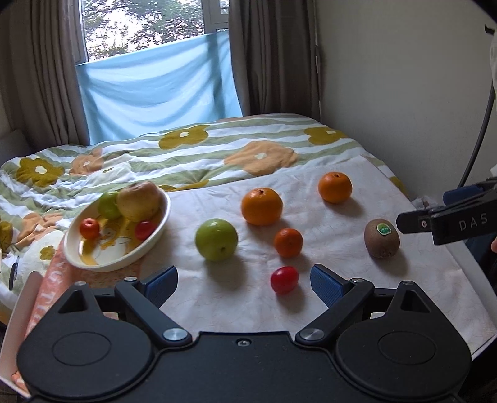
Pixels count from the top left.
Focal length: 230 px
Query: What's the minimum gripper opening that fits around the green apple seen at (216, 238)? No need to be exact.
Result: 5 cm
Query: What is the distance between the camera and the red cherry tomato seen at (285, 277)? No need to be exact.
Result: 24 cm
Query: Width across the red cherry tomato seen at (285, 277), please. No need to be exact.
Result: 3 cm
